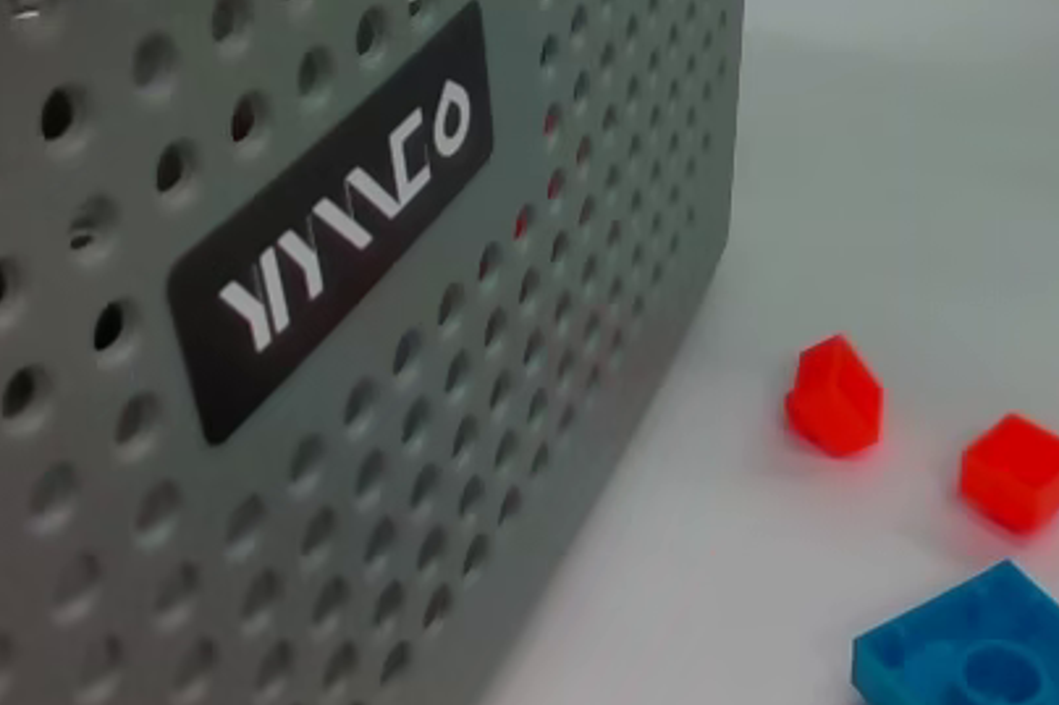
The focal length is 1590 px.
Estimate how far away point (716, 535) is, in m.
0.275
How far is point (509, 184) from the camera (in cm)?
20.5
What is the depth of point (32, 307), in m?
0.128
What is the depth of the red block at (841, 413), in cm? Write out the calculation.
True size ≈ 2.0 cm
Edges: (801, 358), (866, 447)
Size in pixels = √((866 − 801)² + (447 − 358)²) = 110 px
Distance from the camera = focal length × true size / size in pixels = 1590 × 2.0 / 110 = 28.9 cm
